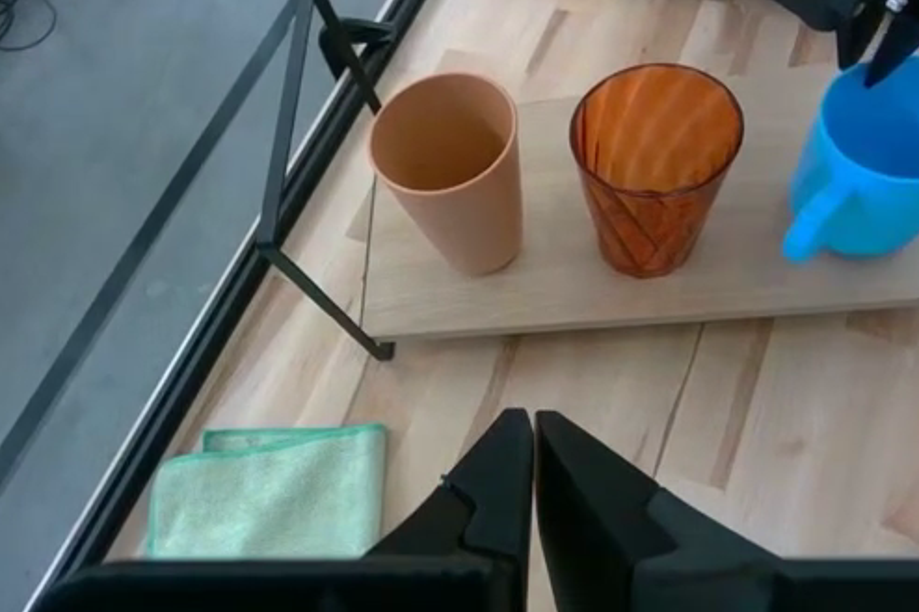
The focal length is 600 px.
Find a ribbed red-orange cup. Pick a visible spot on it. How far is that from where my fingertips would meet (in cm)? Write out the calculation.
Where the fingertips would meet: pixel (531, 435), depth ≈ 11.0 cm
Ribbed red-orange cup: pixel (655, 166), depth ≈ 39.2 cm
Ahead = object depth - fingertip depth = 39.2 - 11.0 = 28.2 cm
Right of the fingertips ≈ 10.7 cm
Down from the fingertips ≈ -12.5 cm
Distance = sqrt(ahead^2 + right^2 + down^2) = sqrt(28.2^2 + 10.7^2 + (-12.5)^2) = 32.6 cm
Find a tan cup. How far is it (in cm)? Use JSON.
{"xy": [452, 166], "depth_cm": 39.3}
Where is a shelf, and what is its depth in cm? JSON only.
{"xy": [696, 296], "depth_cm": 39.4}
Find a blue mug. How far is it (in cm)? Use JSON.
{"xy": [890, 157], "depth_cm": 35.6}
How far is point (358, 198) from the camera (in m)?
0.542
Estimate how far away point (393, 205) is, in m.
0.475
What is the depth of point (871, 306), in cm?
37.1
